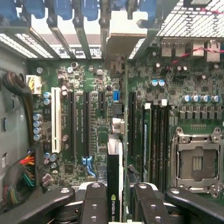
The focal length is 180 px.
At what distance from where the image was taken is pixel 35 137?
0.796ft

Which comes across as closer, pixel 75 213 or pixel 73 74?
pixel 75 213

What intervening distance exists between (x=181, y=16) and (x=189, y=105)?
0.13m

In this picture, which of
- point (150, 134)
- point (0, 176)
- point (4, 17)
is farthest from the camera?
point (150, 134)

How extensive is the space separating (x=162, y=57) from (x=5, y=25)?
0.19 meters

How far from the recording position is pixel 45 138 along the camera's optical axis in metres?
0.25

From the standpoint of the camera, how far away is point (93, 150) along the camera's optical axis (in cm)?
25.6

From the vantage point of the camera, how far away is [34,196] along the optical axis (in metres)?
0.21

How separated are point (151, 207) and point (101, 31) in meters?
0.13

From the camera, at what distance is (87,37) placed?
16.8 cm

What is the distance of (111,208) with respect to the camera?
0.374 feet

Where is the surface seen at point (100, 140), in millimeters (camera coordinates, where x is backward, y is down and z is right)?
(-255, 40, -16)

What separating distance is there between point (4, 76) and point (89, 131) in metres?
0.12

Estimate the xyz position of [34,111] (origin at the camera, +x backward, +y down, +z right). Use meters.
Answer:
(-0.249, 0.000, -0.107)

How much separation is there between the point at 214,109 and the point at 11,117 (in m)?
0.27

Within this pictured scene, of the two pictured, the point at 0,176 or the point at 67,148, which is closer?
the point at 0,176

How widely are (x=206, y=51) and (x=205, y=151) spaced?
0.13 metres

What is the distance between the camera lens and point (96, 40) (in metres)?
0.18

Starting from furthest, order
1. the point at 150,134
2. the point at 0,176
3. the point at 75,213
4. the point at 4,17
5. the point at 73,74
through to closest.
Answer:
the point at 73,74 → the point at 150,134 → the point at 0,176 → the point at 4,17 → the point at 75,213

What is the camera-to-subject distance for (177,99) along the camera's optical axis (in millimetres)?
258

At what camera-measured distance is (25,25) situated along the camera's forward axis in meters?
0.14

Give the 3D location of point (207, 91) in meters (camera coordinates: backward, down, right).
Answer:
(-0.259, -0.028, 0.133)

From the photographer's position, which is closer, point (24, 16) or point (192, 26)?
point (24, 16)
